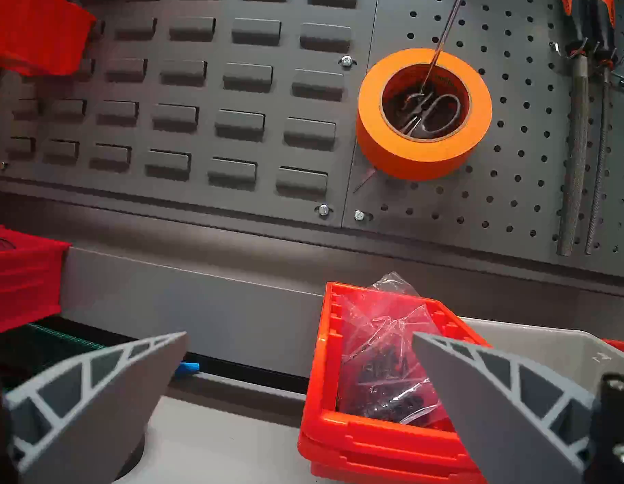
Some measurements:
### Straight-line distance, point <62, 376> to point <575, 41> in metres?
0.468

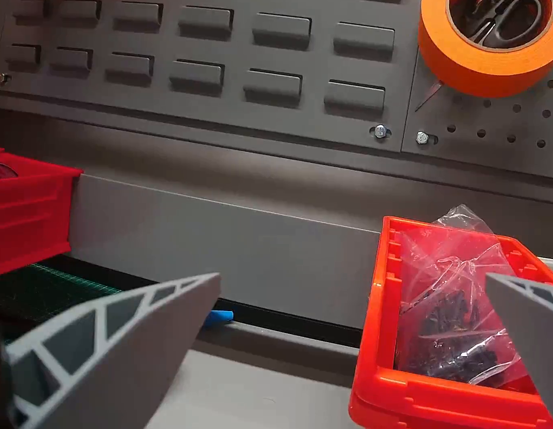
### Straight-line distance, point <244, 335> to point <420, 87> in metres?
0.314

